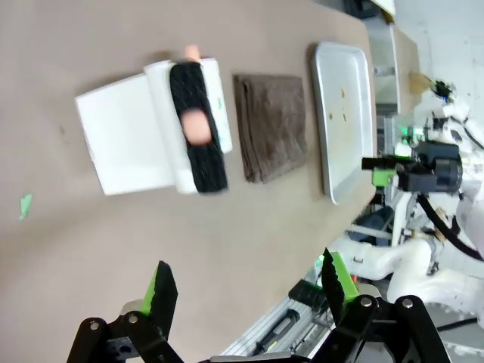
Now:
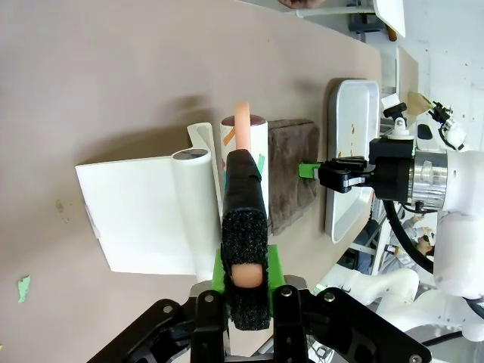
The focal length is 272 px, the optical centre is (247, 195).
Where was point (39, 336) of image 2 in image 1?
[35, 257]
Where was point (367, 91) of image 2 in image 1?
[352, 58]
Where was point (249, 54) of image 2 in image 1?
[223, 18]
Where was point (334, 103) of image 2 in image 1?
[315, 63]
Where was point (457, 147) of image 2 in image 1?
[462, 121]
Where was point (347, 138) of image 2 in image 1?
[338, 102]
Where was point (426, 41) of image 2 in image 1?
[423, 23]
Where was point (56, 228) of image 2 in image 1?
[57, 150]
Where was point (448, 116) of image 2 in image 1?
[449, 92]
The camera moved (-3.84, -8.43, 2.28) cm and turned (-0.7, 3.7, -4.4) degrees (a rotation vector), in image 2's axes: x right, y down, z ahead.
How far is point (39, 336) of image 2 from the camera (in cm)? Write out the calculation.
Same point in image 1: (35, 257)
Lens distortion: too large to triangulate
Depth ≈ 17.0 cm
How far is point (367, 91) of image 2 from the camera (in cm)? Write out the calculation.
Same point in image 1: (352, 58)
Lens distortion: too large to triangulate
Depth ≈ 63.8 cm
